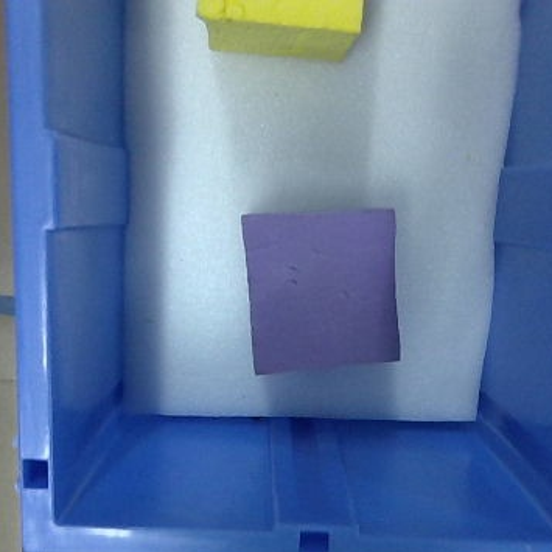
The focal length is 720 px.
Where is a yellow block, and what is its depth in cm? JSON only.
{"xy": [319, 30], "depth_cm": 26.8}
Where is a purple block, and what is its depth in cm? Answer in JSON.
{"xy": [322, 268], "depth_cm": 27.8}
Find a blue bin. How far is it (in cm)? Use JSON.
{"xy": [506, 490], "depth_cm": 28.5}
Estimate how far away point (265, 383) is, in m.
0.338
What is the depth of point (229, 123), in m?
0.314
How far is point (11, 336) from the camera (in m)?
0.370
